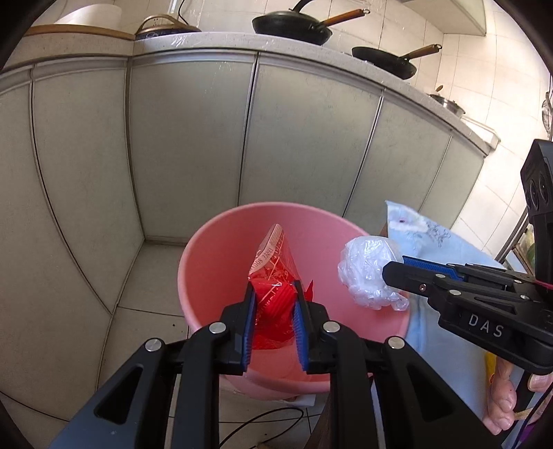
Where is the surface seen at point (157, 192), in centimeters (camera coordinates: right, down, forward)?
(-41.0, -14.3, 65.2)

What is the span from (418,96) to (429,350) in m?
0.762

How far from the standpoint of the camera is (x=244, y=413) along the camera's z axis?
39.2 centimetres

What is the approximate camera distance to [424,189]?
75.8 cm

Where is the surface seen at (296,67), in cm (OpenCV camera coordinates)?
(5.9, -46.3, 45.6)

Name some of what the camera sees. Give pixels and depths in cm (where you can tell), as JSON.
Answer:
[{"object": "red snack wrapper", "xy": [272, 266], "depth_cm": 13.1}, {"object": "pink bucket", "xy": [221, 249], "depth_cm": 24.1}, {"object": "crumpled clear plastic bag", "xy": [366, 272]}]

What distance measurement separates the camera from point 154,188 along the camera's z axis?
638mm

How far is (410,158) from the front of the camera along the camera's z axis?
2.174 feet

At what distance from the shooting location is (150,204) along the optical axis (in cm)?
67.7

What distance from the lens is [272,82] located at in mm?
482

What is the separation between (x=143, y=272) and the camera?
0.673 metres

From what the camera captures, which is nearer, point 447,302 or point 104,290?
point 447,302

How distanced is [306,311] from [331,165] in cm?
65.9

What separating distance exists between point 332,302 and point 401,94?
68.8 centimetres

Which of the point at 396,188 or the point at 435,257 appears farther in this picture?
the point at 396,188

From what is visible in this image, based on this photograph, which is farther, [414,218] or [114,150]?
[114,150]

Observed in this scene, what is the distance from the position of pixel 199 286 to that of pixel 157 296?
1.878ft

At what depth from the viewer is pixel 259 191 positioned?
0.704 meters
